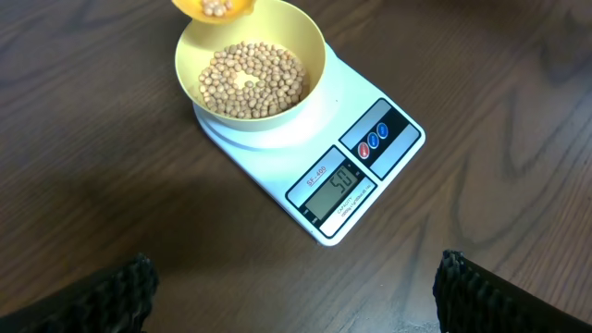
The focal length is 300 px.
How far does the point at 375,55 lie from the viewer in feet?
1.142

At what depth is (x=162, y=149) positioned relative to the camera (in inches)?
11.42

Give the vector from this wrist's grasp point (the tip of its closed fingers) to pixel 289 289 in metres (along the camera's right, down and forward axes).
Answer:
(-0.007, 0.068, 0.155)

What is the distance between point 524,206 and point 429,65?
180 mm

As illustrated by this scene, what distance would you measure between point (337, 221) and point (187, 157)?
0.504 feet

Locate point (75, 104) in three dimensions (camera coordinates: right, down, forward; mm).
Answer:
(-229, -64, 305)

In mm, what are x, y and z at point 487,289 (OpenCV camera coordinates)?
(48, 31, 75)

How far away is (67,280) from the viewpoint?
0.244 m

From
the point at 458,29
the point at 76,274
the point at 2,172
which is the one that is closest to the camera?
the point at 76,274

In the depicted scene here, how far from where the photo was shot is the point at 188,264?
0.253 meters

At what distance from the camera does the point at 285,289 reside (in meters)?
0.250

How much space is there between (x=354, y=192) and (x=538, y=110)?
243mm

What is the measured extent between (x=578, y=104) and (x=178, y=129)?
440 millimetres

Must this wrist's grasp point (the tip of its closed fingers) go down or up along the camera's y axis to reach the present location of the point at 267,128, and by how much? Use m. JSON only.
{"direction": "up", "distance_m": 0.066}

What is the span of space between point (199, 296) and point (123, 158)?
0.148 metres

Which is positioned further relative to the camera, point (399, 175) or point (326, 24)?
point (326, 24)

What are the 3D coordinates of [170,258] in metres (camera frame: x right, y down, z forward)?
(-0.109, 0.078, 0.254)

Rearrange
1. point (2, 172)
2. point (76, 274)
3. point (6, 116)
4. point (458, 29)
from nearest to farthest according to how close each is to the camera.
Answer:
1. point (76, 274)
2. point (2, 172)
3. point (6, 116)
4. point (458, 29)

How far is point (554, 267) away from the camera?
26.9 cm

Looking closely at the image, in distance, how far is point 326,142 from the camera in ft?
0.915

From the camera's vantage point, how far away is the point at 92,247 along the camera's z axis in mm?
254

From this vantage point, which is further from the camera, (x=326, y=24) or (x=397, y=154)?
(x=326, y=24)

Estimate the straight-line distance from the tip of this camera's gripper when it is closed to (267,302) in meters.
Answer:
0.171

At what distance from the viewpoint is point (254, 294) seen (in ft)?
0.812

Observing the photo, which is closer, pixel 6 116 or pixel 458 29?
pixel 6 116

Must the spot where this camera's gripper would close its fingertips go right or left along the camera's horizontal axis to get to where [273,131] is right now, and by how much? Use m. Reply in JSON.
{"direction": "left", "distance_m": 0.021}

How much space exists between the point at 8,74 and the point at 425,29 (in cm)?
47.1
